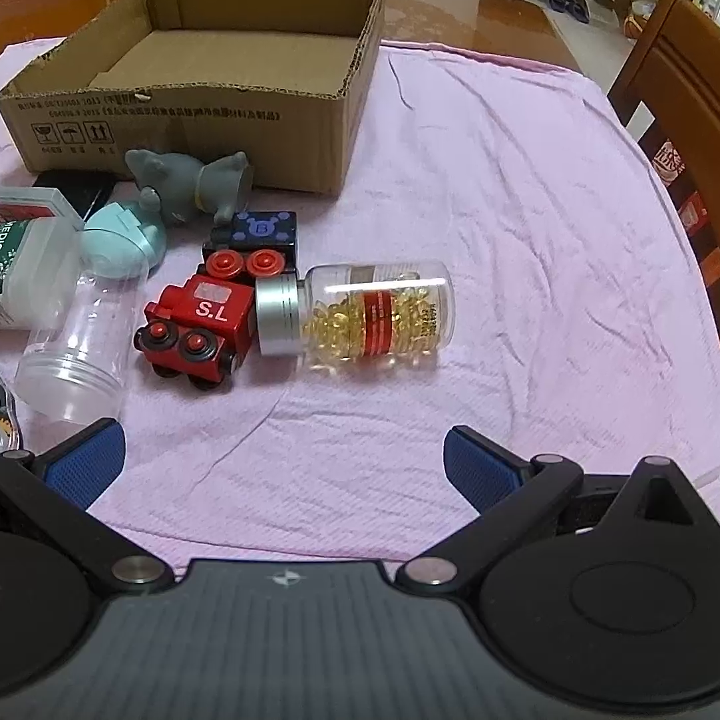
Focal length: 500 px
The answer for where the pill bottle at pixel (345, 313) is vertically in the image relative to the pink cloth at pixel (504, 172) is down.
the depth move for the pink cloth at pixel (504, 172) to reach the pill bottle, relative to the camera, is closer
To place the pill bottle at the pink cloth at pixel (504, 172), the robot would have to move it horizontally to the right in the image.
